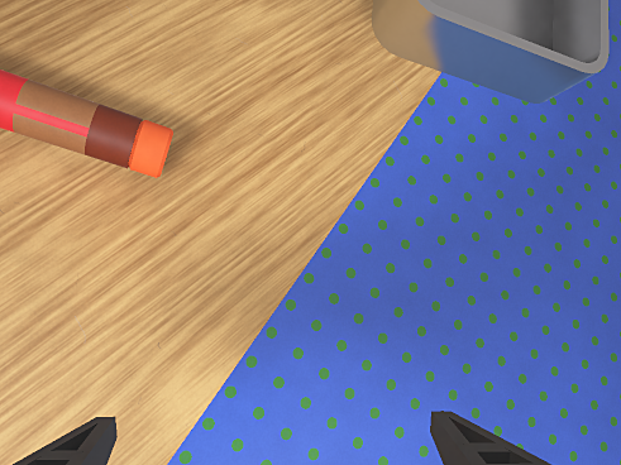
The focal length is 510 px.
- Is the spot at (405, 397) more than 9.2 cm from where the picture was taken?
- Yep.
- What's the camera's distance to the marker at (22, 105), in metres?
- 0.145 m.
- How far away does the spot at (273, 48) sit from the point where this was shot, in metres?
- 0.199 m.
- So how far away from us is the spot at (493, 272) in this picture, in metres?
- 0.216 m.
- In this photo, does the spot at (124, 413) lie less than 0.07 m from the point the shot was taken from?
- Nope.
